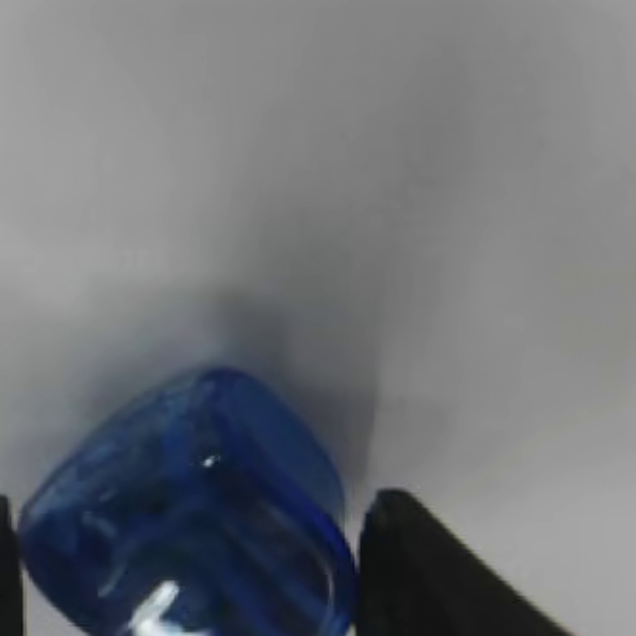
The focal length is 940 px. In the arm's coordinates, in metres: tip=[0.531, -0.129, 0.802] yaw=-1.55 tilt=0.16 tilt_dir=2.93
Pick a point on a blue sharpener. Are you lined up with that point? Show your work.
Blue sharpener: pixel (190, 554)
Spot straight below the gripper: (184, 520)
Error right in the image ≈ 0.001 m
Error up in the image ≈ 0.001 m
Image right, in the arm's axes = (cos(yaw), sin(yaw)) = (cos(-1.55), sin(-1.55)) = (0.021, -1.000)
Image up, in the arm's axes = (-sin(yaw), cos(yaw)) = (1.000, 0.021)
Move = error right × image right + error up × image up = 0.001 × (0.021, -1.000) + 0.001 × (1.000, 0.021) = (0.001, -0.001) m
Target = tip + move = (0.531, -0.129) + (0.001, -0.001) = (0.532, -0.130) m
Distance to move = √(0.001² + (-0.001)²) = 0.001 m
Lined up (within 0.02 m)? 0.001 < 0.02, so yes
